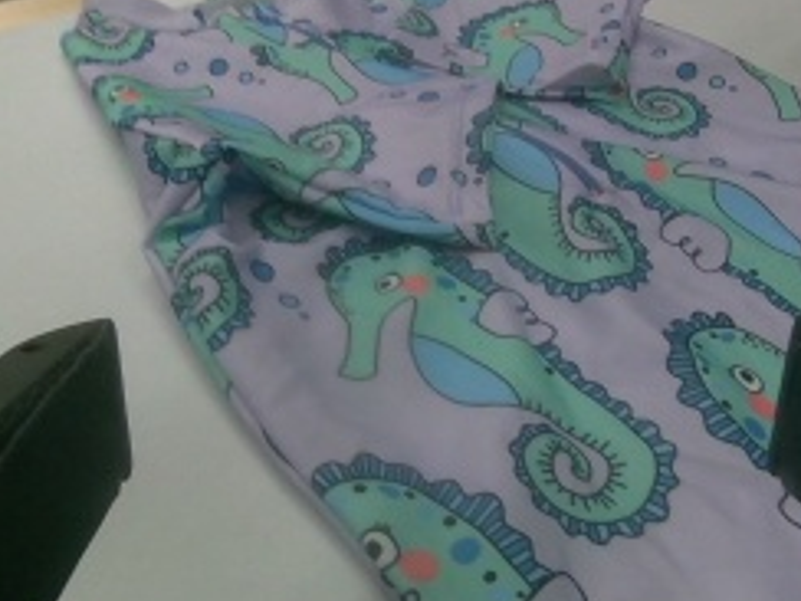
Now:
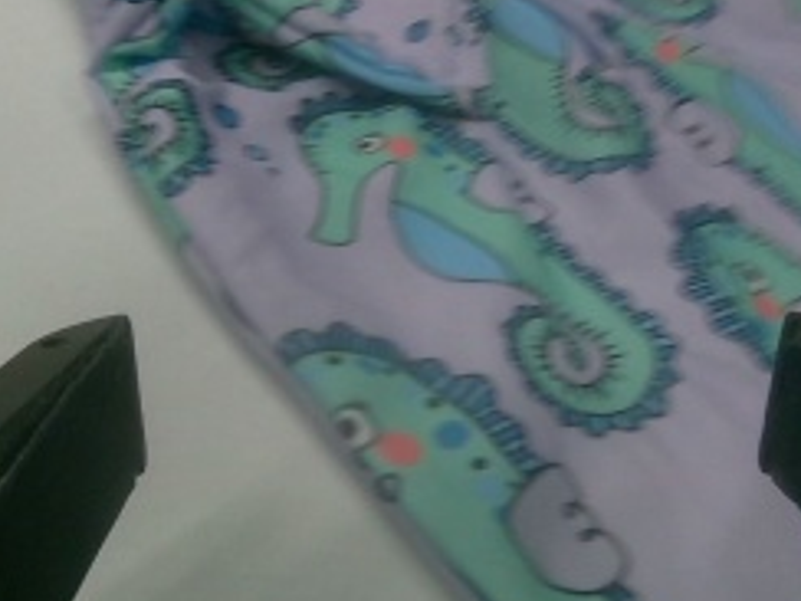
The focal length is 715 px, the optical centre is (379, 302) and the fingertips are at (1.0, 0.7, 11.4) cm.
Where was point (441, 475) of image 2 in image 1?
[457, 589]
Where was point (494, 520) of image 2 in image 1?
out of view
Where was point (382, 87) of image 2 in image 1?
[396, 230]
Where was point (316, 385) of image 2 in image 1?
[345, 512]
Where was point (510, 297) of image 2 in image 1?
[517, 416]
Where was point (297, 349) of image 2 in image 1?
[328, 480]
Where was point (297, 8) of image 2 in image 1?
[317, 171]
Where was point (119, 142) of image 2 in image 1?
[172, 304]
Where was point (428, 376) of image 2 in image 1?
[444, 496]
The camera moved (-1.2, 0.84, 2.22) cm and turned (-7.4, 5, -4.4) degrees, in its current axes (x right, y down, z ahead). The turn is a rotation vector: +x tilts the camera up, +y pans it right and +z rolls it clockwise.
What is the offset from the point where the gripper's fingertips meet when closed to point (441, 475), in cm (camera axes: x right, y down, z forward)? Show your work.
In image 1: (457, 589)
Lens distortion: small
Corrected for the turn = (457, 589) rotated by (7.4, -5, 4.4) degrees = (375, 488)
Parallax in x = 375 - 441 = -66 px
Pixels from centre = 375 - 379 = -4 px
Depth = (focal length * move right - pixels from centre * move ahead) / parallax = (715 * (-1.2) - (-4) * 2.22) / (-66) = (-858 - (-8.88)) / (-66) = -849.12 / (-66) = 12.9 cm
Right of the camera = (x - centre x) * depth / focal length = (441 - 379) * 12.9 / 715 = 1.1 cm
Down from the camera = (y - centre y) * depth / focal length = (475 - 302) * 12.9 / 715 = 3.1 cm
Offset = (right, down, depth) - fingertips = (1.1, 3.1, 12.9) - (1.0, 0.7, 11.4) = (0.1, 2.4, 1.5) cm
Between the fingers? no
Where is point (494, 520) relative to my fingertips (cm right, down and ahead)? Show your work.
In image 1: out of view, so can't triangulate
Estimated depth: about 12.2 cm
Right of the camera = (x - centre x) * depth / focal length = (494 - 379) * 12.2 / 715 = 2.0 cm
Down from the camera = (y - centre y) * depth / focal length = (520 - 302) * 12.2 / 715 = 3.7 cm
Offset = (right, down, depth) - fingertips = (2.0, 3.7, 12.2) - (1.0, 0.7, 11.4) = (1.0, 3.0, 0.8) cm
Between the fingers? no
